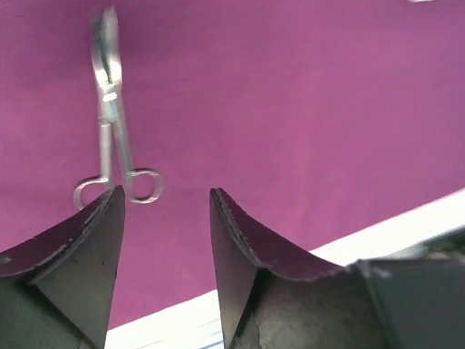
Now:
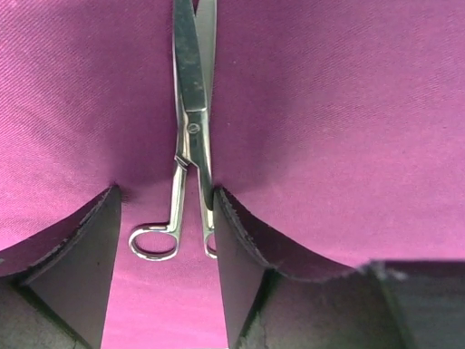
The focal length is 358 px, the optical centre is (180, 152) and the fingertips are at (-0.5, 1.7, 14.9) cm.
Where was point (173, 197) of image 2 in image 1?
[102, 151]
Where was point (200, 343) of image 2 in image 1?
[139, 309]
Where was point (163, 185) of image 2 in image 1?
[95, 143]
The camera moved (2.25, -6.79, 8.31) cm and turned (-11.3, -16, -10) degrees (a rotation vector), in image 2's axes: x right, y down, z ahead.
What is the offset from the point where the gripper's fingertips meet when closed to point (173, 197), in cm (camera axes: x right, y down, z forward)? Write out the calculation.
Same point in image 1: (102, 151)
Lens distortion: small
Corrected for the turn = (102, 151) rotated by (11.3, 16, 10) degrees = (210, 75)
Shift in y = 75 − 197 = -122 px
Pixels from centre = 75 − 152 = -77 px
Depth = (focal length × move down − pixels from centre × move ahead) / shift = (358 × (-6.79) − (-77) × 8.31) / (-122) = (-2430.82 − (-639.87)) / (-122) = -1790.95 / (-122) = 14.7 cm
Right of the camera = (x − centre x) × depth / focal length = (173 − 180) × 14.7 / 358 = -0.3 cm
Down from the camera = (y − centre y) × depth / focal length = (197 − 152) × 14.7 / 358 = 1.8 cm
Offset = (right, down, depth) − fingertips = (-0.3, 1.8, 14.7) − (-0.5, 1.7, 14.9) = (0.2, 0.1, -0.2) cm
Would closing now pinch that exact spot? yes
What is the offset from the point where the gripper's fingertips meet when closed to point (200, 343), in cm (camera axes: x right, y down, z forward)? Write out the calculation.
Same point in image 1: (139, 309)
Lens distortion: small
Corrected for the turn = (139, 309) rotated by (11.3, 16, 10) degrees = (220, 230)
Shift in y = 230 − 343 = -113 px
Pixels from centre = 230 − 152 = 78 px
Depth = (focal length × move down − pixels from centre × move ahead) / shift = (358 × (-6.79) − 78 × 8.31) / (-113) = (-2430.82 − 648.18) / (-113) = -3079 / (-113) = 27.2 cm
Right of the camera ≈ 1.6 cm
Down from the camera ≈ 14.6 cm
Offset = (right, down, depth) − fingertips = (1.6, 14.6, 27.2) − (-0.5, 1.7, 14.9) = (2.1, 12.9, 12.3) cm
Would closing now pinch that exact spot? no
